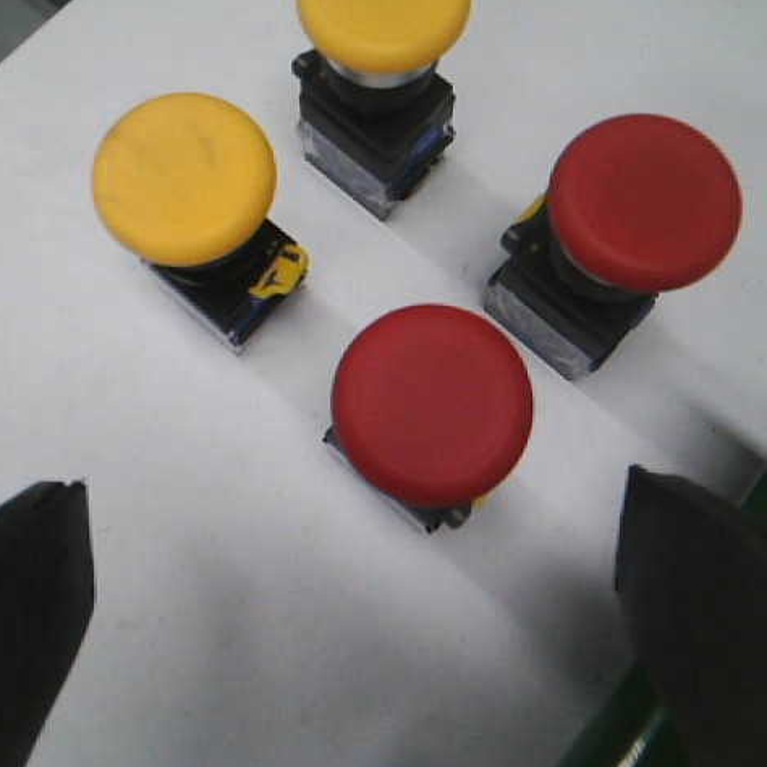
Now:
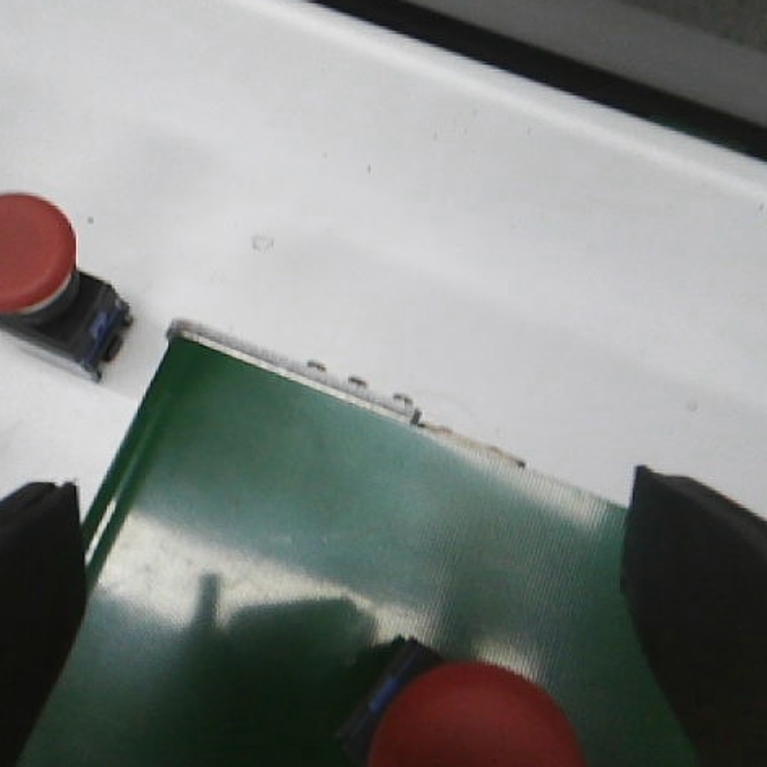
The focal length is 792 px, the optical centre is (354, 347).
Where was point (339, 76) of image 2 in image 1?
out of view
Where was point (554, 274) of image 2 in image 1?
out of view
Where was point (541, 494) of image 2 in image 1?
out of view
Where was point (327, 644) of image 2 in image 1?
out of view
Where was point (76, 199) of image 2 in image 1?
hidden
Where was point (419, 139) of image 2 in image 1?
out of view
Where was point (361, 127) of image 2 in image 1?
out of view
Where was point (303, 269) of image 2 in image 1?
out of view
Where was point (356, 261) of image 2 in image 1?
out of view
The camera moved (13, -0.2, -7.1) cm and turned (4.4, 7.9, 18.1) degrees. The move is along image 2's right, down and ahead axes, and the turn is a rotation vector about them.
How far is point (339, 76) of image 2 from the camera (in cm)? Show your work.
Match in image 1: out of view, so can't triangulate
Depth by eye ≈ 35.4 cm
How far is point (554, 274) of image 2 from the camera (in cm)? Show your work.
Match in image 1: out of view, so can't triangulate
Depth by eye ≈ 32.6 cm
